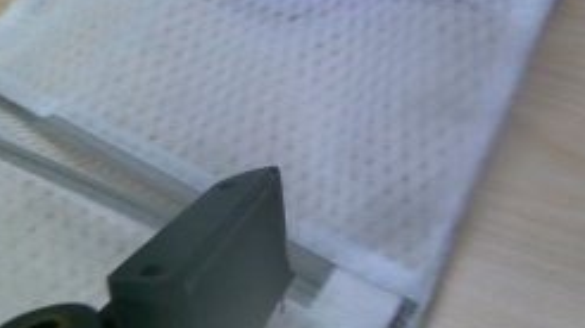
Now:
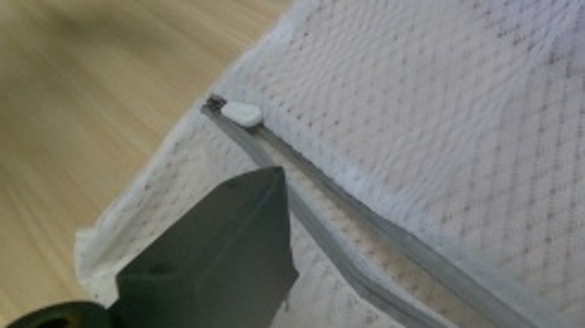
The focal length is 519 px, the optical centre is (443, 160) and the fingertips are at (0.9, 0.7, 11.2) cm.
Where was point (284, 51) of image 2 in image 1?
[12, 28]
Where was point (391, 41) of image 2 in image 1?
[99, 5]
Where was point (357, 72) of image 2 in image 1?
[68, 31]
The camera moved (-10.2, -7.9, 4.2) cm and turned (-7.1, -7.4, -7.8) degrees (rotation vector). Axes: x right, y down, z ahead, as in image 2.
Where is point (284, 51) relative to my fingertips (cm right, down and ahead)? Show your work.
In image 1: (12, 28)
Lens distortion: small
Corrected for the turn = (12, 28) rotated by (7.1, 7.4, 7.8) degrees = (123, -79)
Shift in x = 123 - 284 = -161 px
Pixels from centre = 123 - 443 = -320 px
Depth = (focal length * move right - pixels from centre * move ahead) / shift = (519 * (-10.2) - (-320) * 4.2) / (-161) = (-5293.8 - (-1344)) / (-161) = -3949.8 / (-161) = 24.5 cm
Right of the camera = (x - centre x) * depth / focal length = (284 - 443) * 24.5 / 519 = -7.5 cm
Down from the camera = (y - centre y) * depth / focal length = (51 - 160) * 24.5 / 519 = -5.1 cm
Offset = (right, down, depth) - fingertips = (-7.5, -5.1, 24.5) - (0.9, 0.7, 11.2) = (-8.4, -5.8, 13.3) cm
Between the fingers? no
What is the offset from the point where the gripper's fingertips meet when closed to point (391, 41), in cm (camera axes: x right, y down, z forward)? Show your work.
In image 1: (99, 5)
Lens distortion: small
Corrected for the turn = (99, 5) rotated by (7.1, 7.4, 7.8) degrees = (201, -95)
Shift in x = 201 - 391 = -190 px
Pixels from centre = 201 - 443 = -242 px
Depth = (focal length * move right - pixels from centre * move ahead) / shift = (519 * (-10.2) - (-242) * 4.2) / (-190) = (-5293.8 - (-1016.4)) / (-190) = -4277.4 / (-190) = 22.5 cm
Right of the camera = (x - centre x) * depth / focal length = (391 - 443) * 22.5 / 519 = -2.3 cm
Down from the camera = (y - centre y) * depth / focal length = (41 - 160) * 22.5 / 519 = -5.2 cm
Offset = (right, down, depth) - fingertips = (-2.3, -5.2, 22.5) - (0.9, 0.7, 11.2) = (-3.2, -5.9, 11.3) cm
Between the fingers? no
